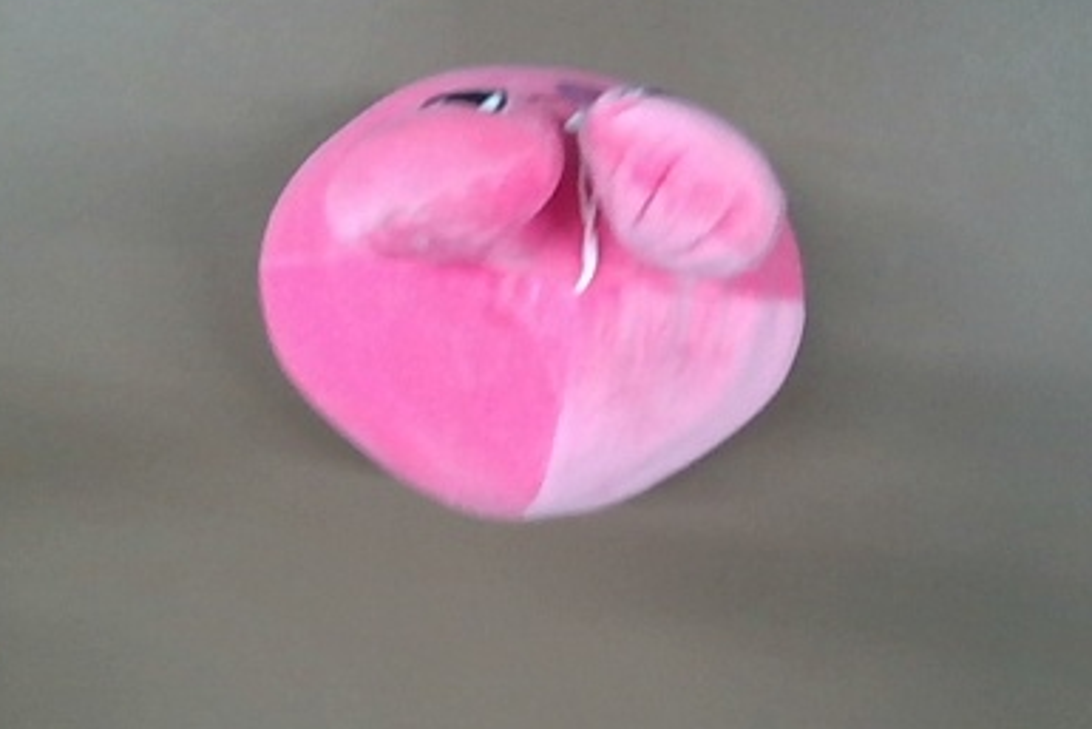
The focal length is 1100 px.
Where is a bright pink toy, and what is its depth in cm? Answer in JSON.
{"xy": [537, 282], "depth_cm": 29.7}
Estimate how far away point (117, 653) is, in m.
0.488
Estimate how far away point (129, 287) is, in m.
0.452
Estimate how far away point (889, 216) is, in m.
0.436
